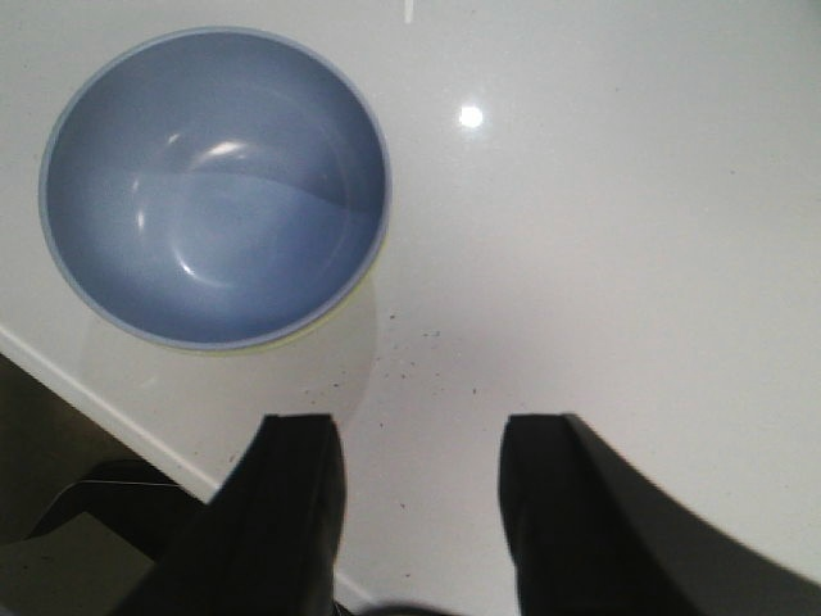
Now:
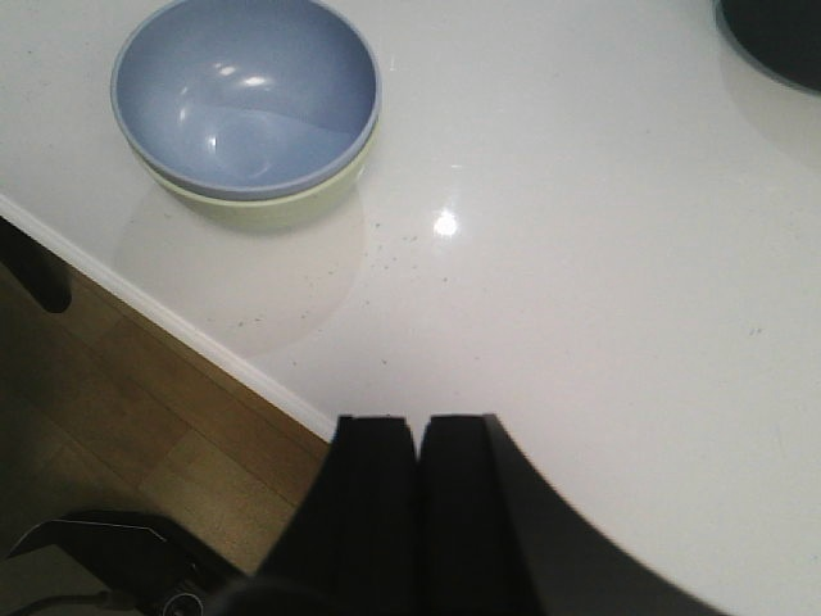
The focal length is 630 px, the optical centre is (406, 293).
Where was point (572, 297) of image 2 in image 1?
[624, 414]
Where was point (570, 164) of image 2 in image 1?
[625, 230]
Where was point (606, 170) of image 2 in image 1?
[669, 236]
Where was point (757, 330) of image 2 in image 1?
out of view
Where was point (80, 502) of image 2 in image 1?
[109, 455]
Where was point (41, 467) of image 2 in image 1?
[69, 421]
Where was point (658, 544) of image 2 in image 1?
out of view
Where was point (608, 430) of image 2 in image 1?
hidden
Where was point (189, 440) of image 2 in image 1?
hidden
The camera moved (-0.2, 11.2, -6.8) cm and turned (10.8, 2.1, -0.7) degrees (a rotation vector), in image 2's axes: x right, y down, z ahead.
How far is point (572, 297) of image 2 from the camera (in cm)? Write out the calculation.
In image 1: (624, 414)
Lens distortion: small
Without the rotation = (624, 414) rotated by (-10.8, -2.1, 0.7) degrees = (608, 544)
Shift in y = 544 - 297 = 247 px
Pixels from centre = 544 - 293 = 251 px
Depth = (focal length * move down - pixels from centre * move ahead) / shift = (630 * 11.2 - 251 * (-6.8)) / 247 = (7056 - (-1706.8)) / 247 = 8762.8 / 247 = 35.5 cm
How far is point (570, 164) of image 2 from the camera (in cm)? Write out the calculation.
In image 1: (625, 230)
Lens distortion: small
Without the rotation = (625, 230) rotated by (-10.8, -2.1, 0.7) degrees = (599, 352)
Shift in y = 352 - 164 = 188 px
Pixels from centre = 352 - 293 = 59 px
Depth = (focal length * move down - pixels from centre * move ahead) / shift = (630 * 11.2 - 59 * (-6.8)) / 188 = (7056 - (-401.2)) / 188 = 7457.2 / 188 = 39.7 cm
